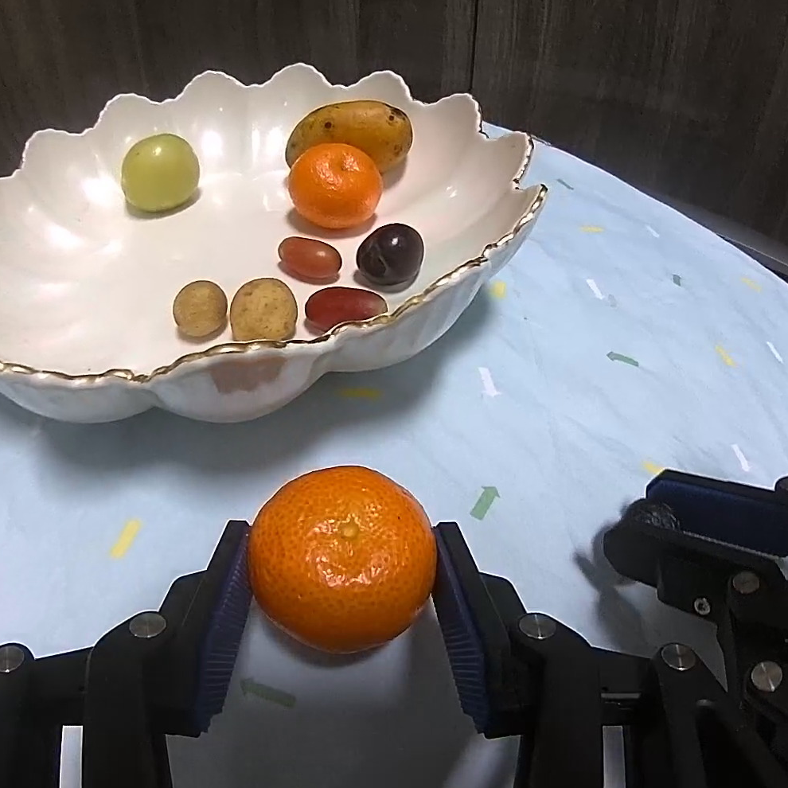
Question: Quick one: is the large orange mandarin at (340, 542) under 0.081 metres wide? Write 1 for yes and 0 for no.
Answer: 1

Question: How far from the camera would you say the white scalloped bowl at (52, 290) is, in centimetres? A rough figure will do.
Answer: 21 centimetres

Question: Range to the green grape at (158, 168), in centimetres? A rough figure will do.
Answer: 23 centimetres

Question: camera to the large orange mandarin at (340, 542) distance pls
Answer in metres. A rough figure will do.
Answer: 0.10 metres

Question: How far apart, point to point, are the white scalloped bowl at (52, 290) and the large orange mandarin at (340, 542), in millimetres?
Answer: 202 millimetres

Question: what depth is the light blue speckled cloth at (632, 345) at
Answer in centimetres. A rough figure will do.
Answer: 19 centimetres

